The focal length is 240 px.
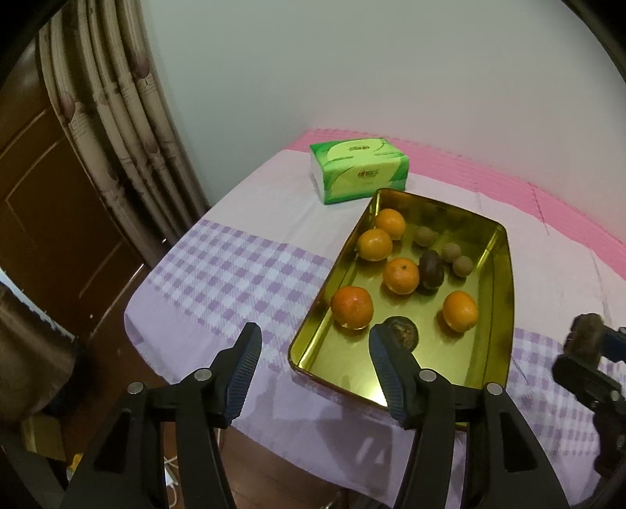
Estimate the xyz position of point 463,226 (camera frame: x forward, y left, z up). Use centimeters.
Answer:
(26.0, -19.0, 5.0)

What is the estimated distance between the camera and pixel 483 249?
26.3cm

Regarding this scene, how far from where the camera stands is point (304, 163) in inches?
17.29

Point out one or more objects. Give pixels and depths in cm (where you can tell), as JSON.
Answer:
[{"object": "gold tin", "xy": [505, 274], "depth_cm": 19.8}, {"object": "wooden door", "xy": [47, 219]}, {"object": "curtain", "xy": [117, 110]}, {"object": "green tissue pack", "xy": [357, 168], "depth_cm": 30.9}]

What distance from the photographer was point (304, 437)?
0.551ft

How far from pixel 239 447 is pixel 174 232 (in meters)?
0.941

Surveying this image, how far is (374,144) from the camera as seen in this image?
1.089 feet

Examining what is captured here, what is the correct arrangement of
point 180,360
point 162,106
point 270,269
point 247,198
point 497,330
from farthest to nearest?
point 162,106 → point 247,198 → point 270,269 → point 180,360 → point 497,330

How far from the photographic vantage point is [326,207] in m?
0.342

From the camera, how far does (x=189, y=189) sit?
976mm

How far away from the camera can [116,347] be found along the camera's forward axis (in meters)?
0.766

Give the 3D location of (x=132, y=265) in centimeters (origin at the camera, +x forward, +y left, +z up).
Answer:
(96.5, 91.9, -0.2)

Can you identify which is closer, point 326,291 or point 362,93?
point 326,291

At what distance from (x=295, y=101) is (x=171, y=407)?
66.1 cm

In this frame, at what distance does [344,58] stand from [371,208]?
39.7 cm

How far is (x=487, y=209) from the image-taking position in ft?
1.028

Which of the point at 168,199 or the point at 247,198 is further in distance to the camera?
the point at 168,199

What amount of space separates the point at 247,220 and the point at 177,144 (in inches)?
32.68
